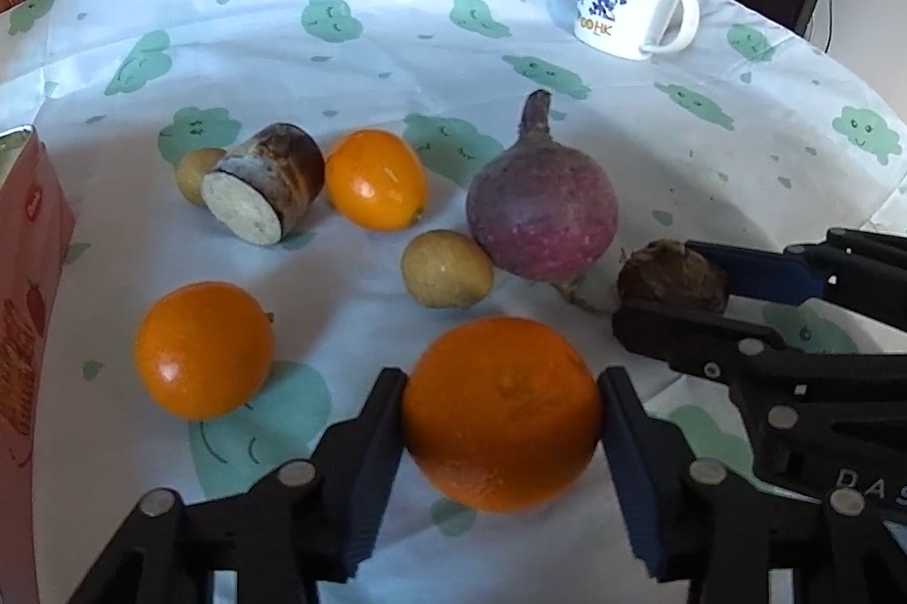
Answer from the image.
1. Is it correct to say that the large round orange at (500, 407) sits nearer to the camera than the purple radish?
Yes.
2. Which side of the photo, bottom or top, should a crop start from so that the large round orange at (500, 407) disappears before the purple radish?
Bottom.
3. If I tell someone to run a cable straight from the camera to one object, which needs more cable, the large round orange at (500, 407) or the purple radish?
The purple radish.
